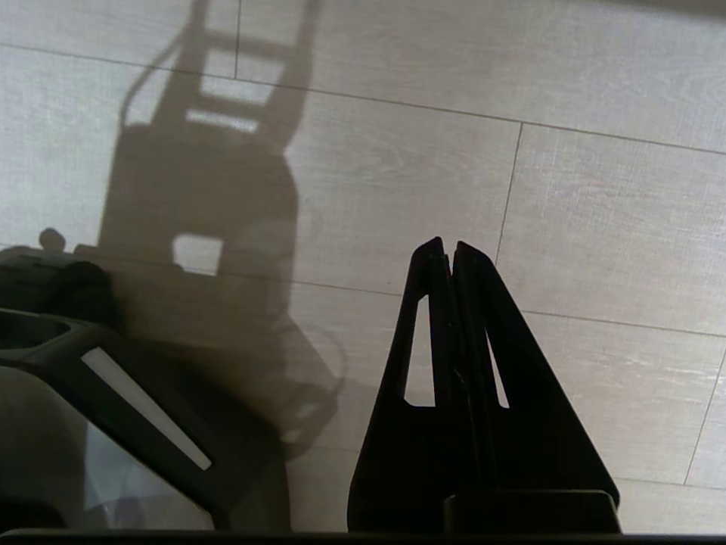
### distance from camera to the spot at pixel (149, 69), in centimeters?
Approximately 49.3 centimeters

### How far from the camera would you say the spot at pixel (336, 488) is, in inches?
Approximately 23.3 inches

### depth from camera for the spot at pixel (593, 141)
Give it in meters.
Approximately 0.471 meters

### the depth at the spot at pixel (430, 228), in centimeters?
Approximately 50.8 centimeters

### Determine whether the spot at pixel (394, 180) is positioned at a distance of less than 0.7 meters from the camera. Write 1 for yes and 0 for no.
1

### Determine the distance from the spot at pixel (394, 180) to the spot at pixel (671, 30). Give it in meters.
Approximately 0.307 meters

